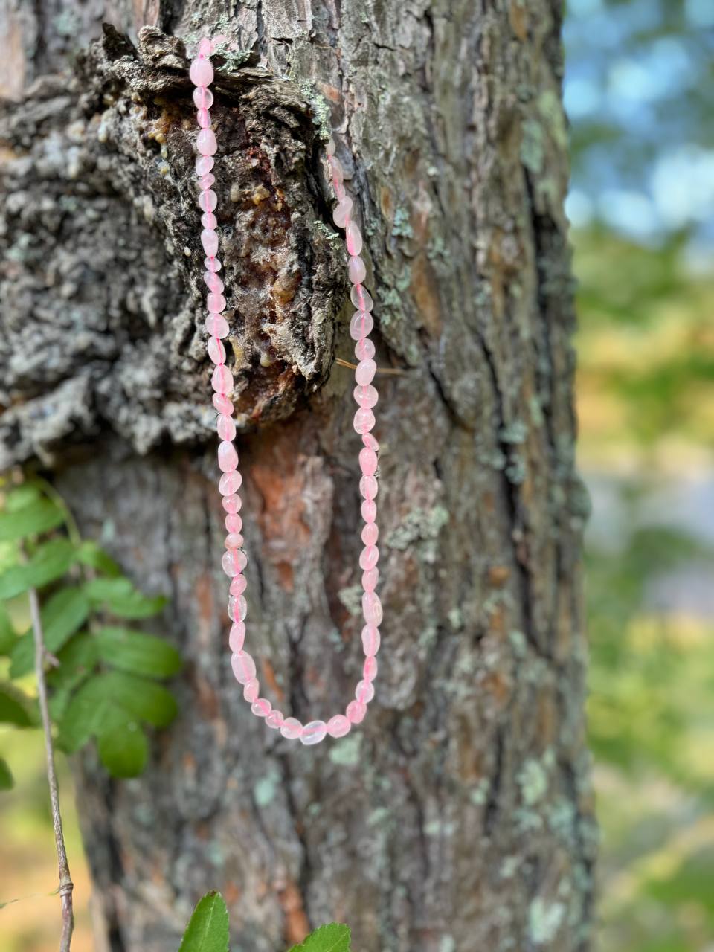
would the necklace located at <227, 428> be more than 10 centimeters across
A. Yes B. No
B
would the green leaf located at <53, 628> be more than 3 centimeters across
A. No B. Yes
A
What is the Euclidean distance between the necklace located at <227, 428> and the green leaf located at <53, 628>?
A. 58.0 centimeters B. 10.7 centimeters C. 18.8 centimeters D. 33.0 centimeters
B
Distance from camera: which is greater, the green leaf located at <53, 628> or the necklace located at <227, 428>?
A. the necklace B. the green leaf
B
